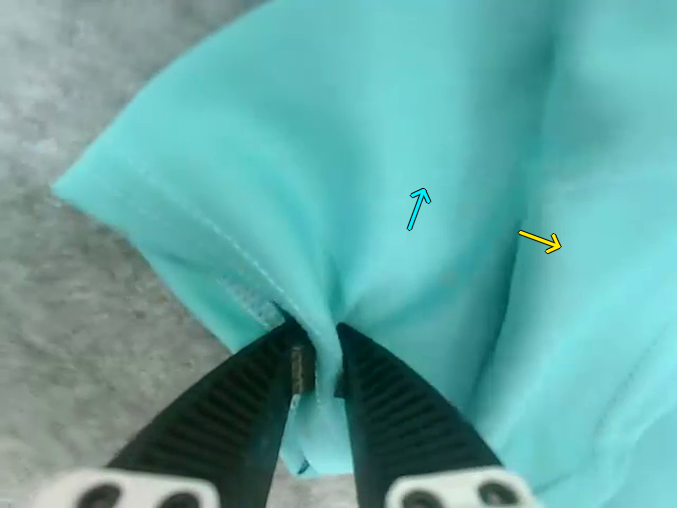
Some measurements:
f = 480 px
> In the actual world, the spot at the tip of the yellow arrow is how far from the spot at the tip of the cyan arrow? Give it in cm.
3.3 centimeters
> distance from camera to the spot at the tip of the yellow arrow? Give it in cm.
10.6 centimeters
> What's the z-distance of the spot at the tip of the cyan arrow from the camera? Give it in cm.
10.1 centimeters
